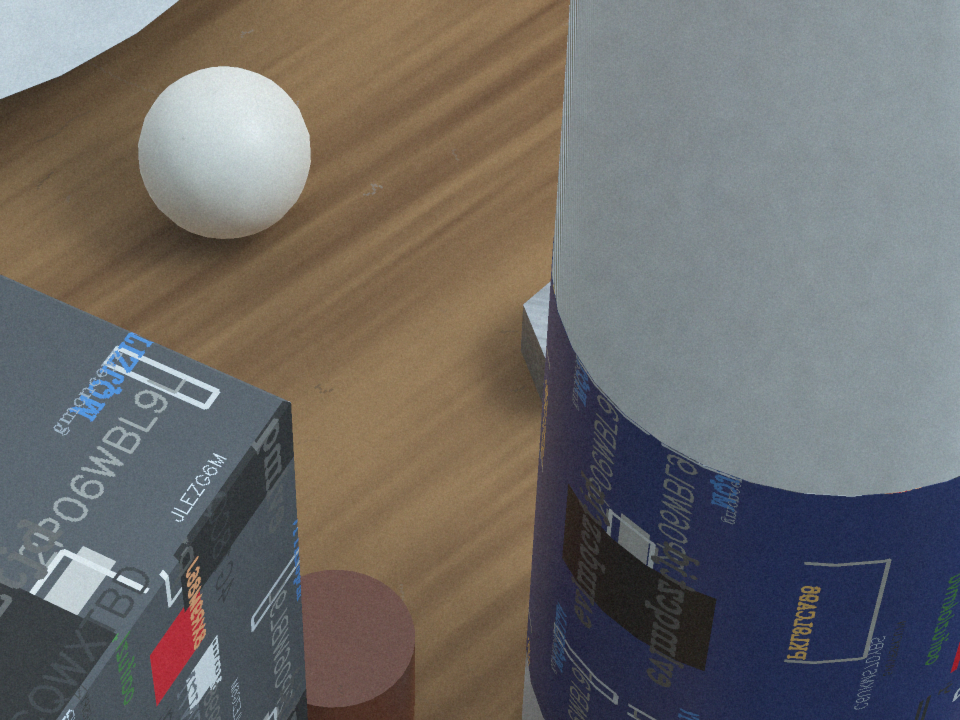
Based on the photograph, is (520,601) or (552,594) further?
(520,601)

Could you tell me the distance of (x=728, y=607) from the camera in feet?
1.493

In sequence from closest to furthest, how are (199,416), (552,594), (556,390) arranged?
(199,416) < (556,390) < (552,594)

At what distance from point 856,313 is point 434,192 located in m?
0.285

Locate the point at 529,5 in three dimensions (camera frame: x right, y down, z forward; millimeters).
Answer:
(13, -90, 705)

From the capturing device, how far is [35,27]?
0.677 m

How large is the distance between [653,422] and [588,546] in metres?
0.048

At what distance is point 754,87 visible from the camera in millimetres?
366

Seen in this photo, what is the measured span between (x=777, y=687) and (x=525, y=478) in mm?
153

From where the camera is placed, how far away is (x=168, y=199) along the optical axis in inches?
24.97

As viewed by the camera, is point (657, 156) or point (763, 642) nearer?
point (657, 156)

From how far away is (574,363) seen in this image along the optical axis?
44.3cm

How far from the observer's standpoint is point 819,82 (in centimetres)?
36.2

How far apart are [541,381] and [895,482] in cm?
20.6

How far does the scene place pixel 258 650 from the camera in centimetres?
40.9

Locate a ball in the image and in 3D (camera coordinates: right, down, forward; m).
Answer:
(224,152), at (-0.057, -0.047, 0.626)

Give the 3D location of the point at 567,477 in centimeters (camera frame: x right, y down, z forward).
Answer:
(1.5, 2.0, 46.7)

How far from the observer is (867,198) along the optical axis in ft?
1.218
